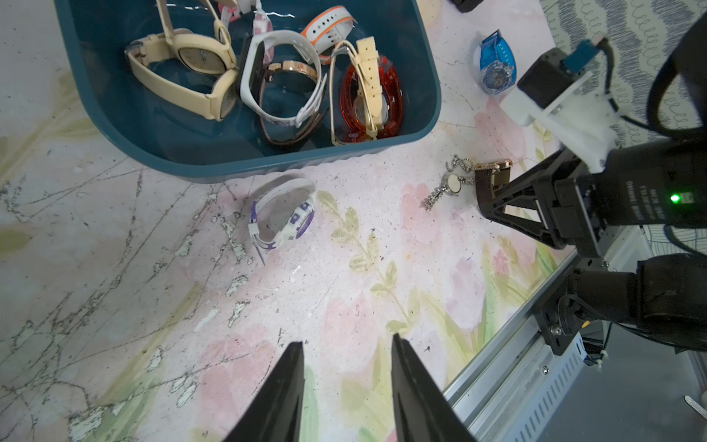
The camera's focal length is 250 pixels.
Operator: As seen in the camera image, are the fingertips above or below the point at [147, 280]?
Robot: below
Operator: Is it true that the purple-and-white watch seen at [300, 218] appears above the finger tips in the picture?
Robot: yes
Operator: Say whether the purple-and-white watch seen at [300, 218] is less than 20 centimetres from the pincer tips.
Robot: yes
